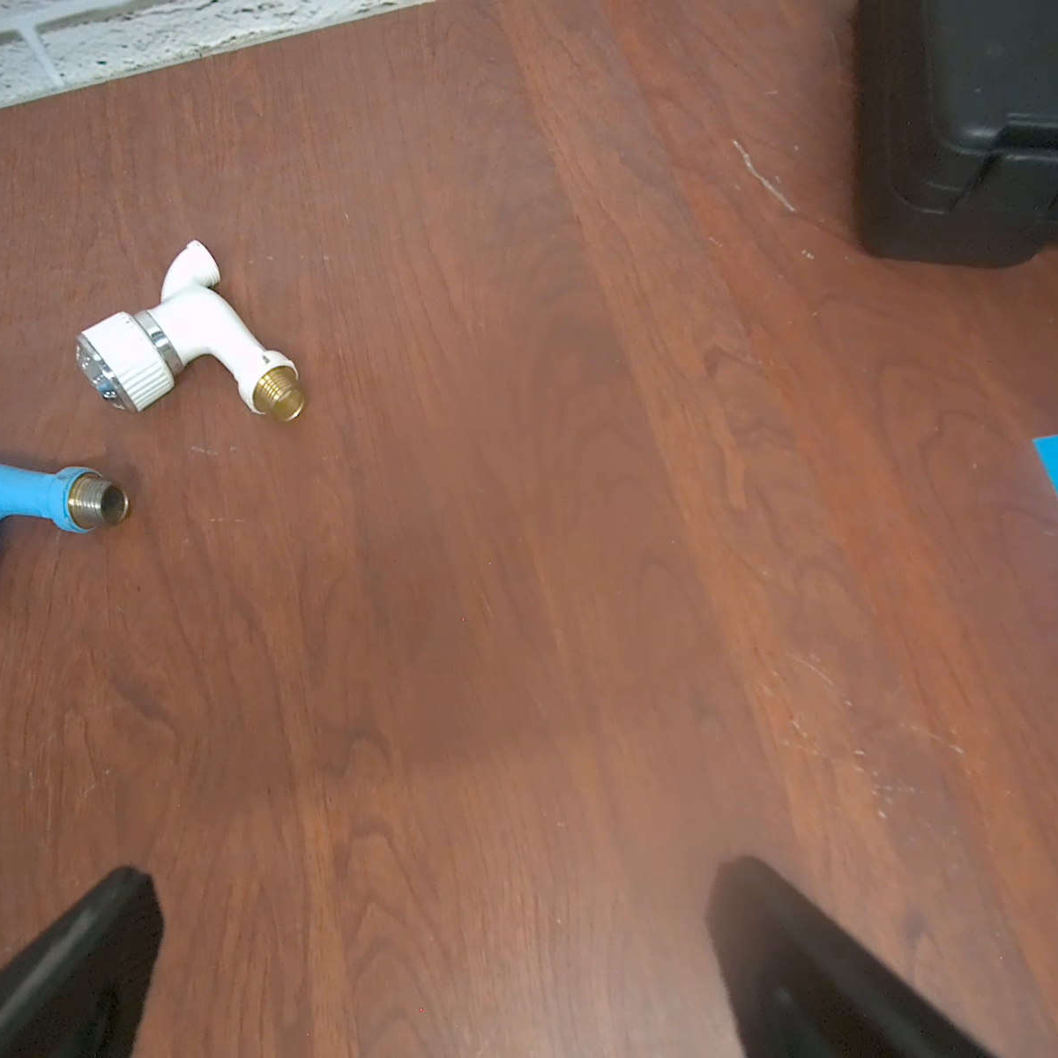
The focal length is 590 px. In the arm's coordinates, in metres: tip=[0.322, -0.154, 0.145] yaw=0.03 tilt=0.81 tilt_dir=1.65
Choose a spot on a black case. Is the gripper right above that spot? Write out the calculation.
Black case: pixel (1051, 119)
Going straight down, the gripper lands at: (462, 816)
Offset right in the image ≈ 0.238 m
Offset up in the image ≈ 0.243 m
Image right, in the arm's axes = (cos(yaw), sin(yaw)) = (cos(0.03), sin(0.03)) = (1.000, 0.030)
Image up, in the arm's axes = (-sin(yaw), cos(yaw)) = (-0.030, 1.000)
Move = offset right × image right + offset up × image up = 0.238 × (1.000, 0.030) + 0.243 × (-0.030, 1.000) = (0.231, 0.250) m
Goal = tip + move = (0.322, -0.154) + (0.231, 0.250) = (0.553, 0.096) m
Length of the move = √(0.231² + 0.250²) = 0.340 m
Lined up (within 0.02 m)? 0.340 ≥ 0.02, so no
